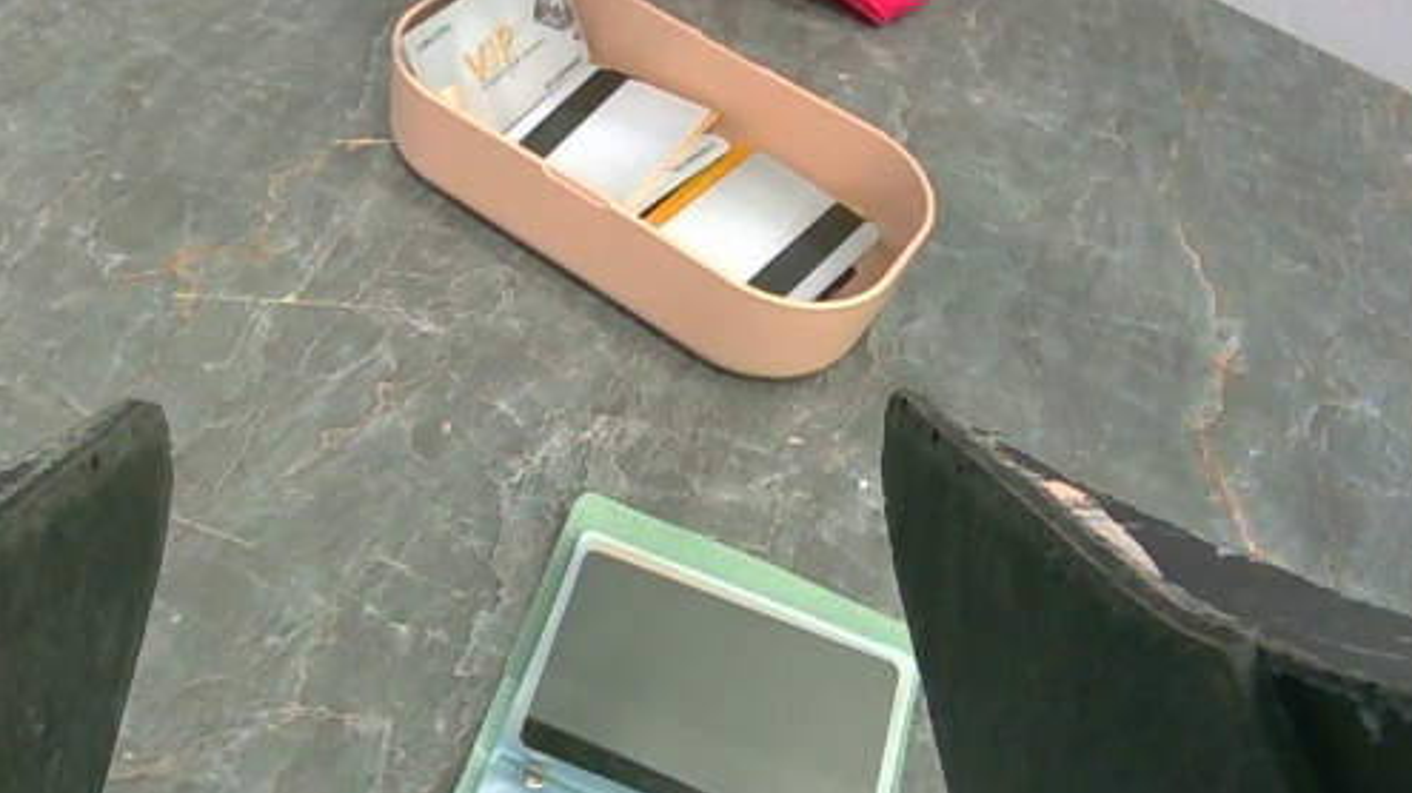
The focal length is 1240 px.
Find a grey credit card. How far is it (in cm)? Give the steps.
Position in the image: (708, 703)
Opposite edges: (551, 643), (883, 773)
Span in pixels = √((883 − 551)² + (773 − 643)²) = 357 px
Real span ≈ 8.7 cm
Depth = focal length × real span ÷ span in pixels = 1240 × 8.7 ÷ 357 = 30.2 cm
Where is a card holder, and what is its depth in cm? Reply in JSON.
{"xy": [765, 338], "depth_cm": 37.7}
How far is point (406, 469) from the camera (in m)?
0.36
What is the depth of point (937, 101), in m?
0.52
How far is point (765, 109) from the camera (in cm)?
44.9
